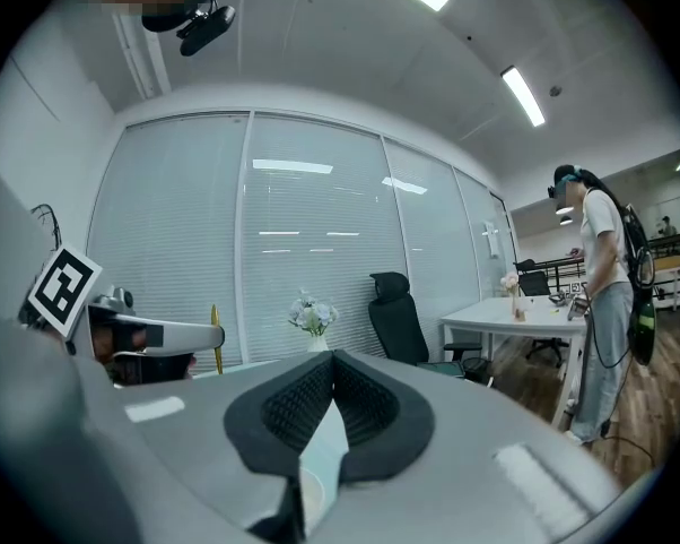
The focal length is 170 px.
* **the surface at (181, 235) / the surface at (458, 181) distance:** 2.642 meters
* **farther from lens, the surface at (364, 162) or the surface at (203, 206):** The surface at (364, 162)
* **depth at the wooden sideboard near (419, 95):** No wooden sideboard in this image
